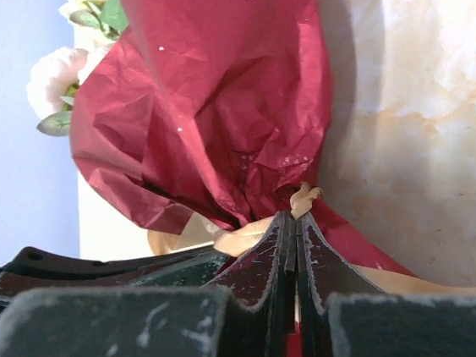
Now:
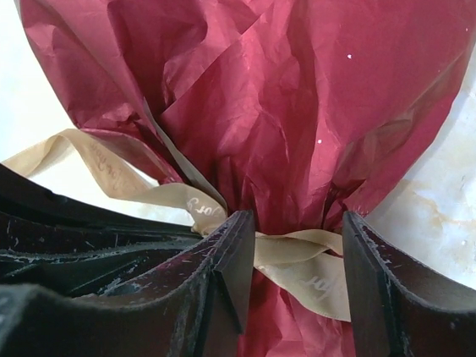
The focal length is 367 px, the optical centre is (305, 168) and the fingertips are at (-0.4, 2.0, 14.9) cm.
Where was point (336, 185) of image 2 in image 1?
[244, 151]
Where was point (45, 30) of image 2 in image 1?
[95, 174]
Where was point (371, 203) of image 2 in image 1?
[304, 149]
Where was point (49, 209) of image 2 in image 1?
[95, 271]
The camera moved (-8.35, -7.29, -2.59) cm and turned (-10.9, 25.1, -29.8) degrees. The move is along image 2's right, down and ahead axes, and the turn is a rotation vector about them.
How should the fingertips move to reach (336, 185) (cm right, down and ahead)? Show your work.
Same point in image 1: (244, 151)
Lens distortion: small
With the camera's turn undone = (244, 151) rotated by (10.9, -25.1, 29.8) degrees = (97, -11)
Parallax in x = 97 − 336 = -239 px
Pixels from centre = 97 − 305 = -208 px
Depth = (focal length × move right − pixels from centre × move ahead) ÷ parallax = (367 × (-8.35) − (-208) × (-2.59)) ÷ (-239) = (-3064.45 − 538.72) ÷ (-239) = -3603.17 ÷ (-239) = 15.1 cm
Right of the camera = (x − centre x) × depth ÷ focal length = (336 − 305) × 15.1 ÷ 367 = 1.3 cm
Down from the camera = (y − centre y) × depth ÷ focal length = (185 − 168) × 15.1 ÷ 367 = 0.7 cm
Offset = (right, down, depth) − fingertips = (1.3, 0.7, 15.1) − (-0.4, 2.0, 14.9) = (1.7, -1.3, 0.2) cm
Between the fingers? maybe
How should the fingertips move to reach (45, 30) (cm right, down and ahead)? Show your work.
Same point in image 1: (95, 174)
Lens distortion: small
With the camera's turn undone = (95, 174) rotated by (10.9, -25.1, 29.8) degrees = (-163, -133)
Parallax in x = -163 − 45 = -208 px
Pixels from centre = -163 − 305 = -468 px
Depth = (focal length × move right − pixels from centre × move ahead) ÷ parallax = (367 × (-8.35) − (-468) × (-2.59)) ÷ (-208) = (-3064.45 − 1212.12) ÷ (-208) = -4276.57 ÷ (-208) = 20.6 cm
Right of the camera ≈ -14.9 cm
Down from the camera ≈ -7.8 cm
Offset = (right, down, depth) − fingertips = (-14.9, -7.8, 20.6) − (-0.4, 2.0, 14.9) = (-14.5, -9.8, 5.7) cm
Between the fingers? no
